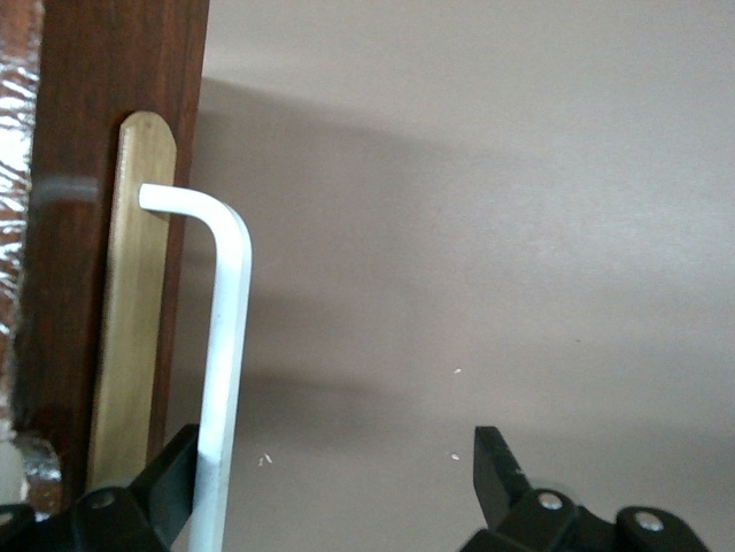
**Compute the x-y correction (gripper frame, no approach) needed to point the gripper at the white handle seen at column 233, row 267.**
To center the white handle seen at column 233, row 267 on the tool axis, the gripper moves 2.8 cm left and 6.9 cm up.

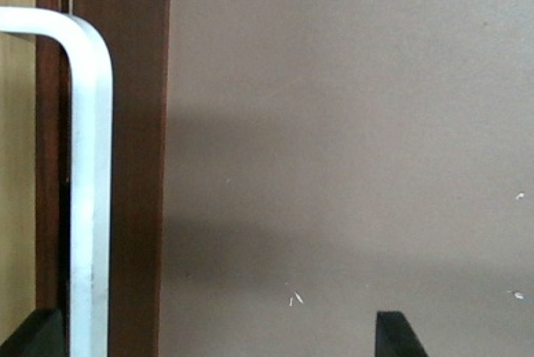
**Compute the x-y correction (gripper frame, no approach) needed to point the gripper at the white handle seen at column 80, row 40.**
To center the white handle seen at column 80, row 40 on the tool axis, the gripper moves 3.9 cm left and 9.0 cm up.

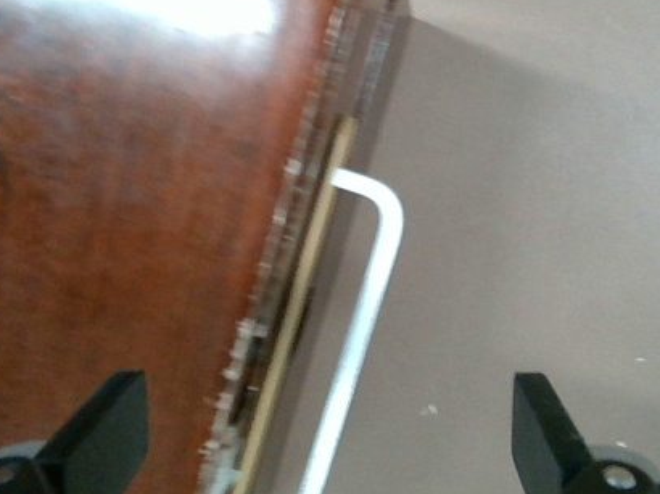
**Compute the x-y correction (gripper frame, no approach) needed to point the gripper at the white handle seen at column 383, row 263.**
To center the white handle seen at column 383, row 263 on the tool axis, the gripper moves 1.6 cm right and 1.8 cm up.

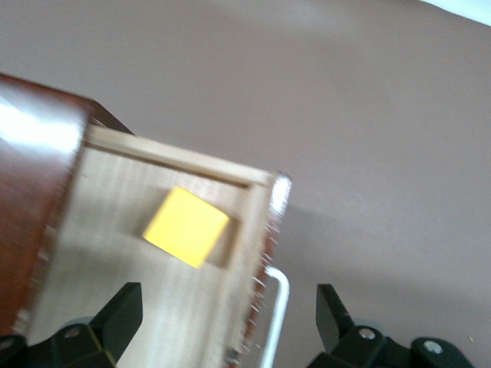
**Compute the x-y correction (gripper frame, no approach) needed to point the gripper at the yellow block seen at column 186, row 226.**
To center the yellow block seen at column 186, row 226 on the tool axis, the gripper moves 3.8 cm left and 2.5 cm up.

